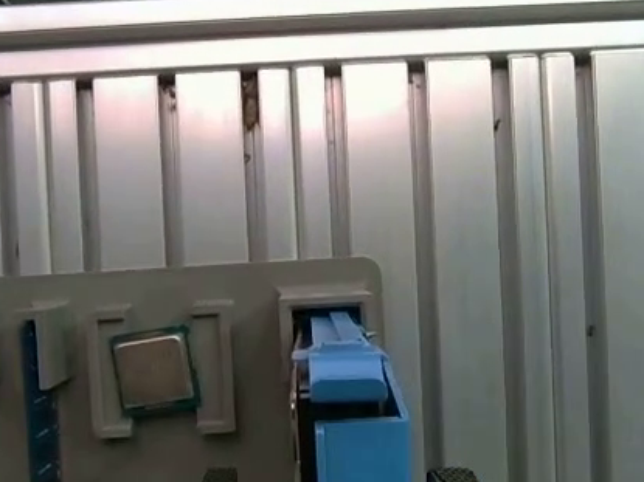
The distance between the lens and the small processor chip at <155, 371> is 0.271 meters.
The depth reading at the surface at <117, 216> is 0.293 meters.
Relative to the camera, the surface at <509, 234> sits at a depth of 0.300 meters.
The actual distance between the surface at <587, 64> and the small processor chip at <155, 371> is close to 0.252 meters.
